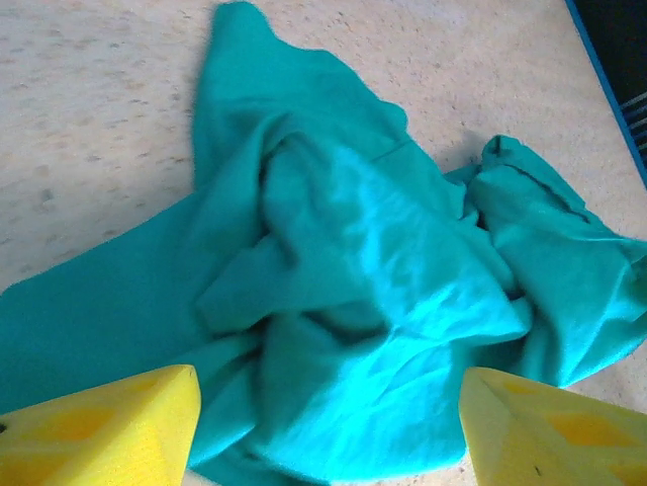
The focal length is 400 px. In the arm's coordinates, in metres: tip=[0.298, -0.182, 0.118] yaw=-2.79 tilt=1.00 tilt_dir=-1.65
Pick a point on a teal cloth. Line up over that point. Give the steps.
Teal cloth: pixel (331, 278)
Going straight down, the gripper lands at: (232, 393)
Error right in the picture ~ 0.028 m
Error up in the picture ~ 0.043 m
Picture right, in the arm's axes = (cos(yaw), sin(yaw)) = (cos(-2.79), sin(-2.79)) = (-0.939, -0.344)
Picture up, in the arm's axes = (-sin(yaw), cos(yaw)) = (0.344, -0.939)
Move = error right * picture right + error up * picture up = 0.028 * (-0.939, -0.344) + 0.043 * (0.344, -0.939) = (-0.012, -0.050) m
Goal = tip + move = (0.298, -0.182) + (-0.012, -0.050) = (0.286, -0.232) m
Distance to move = sqrt((-0.012)**2 + (-0.050)**2) = 0.051 m
Already lined up (within 0.02 m)? 0.051 >= 0.02, so no
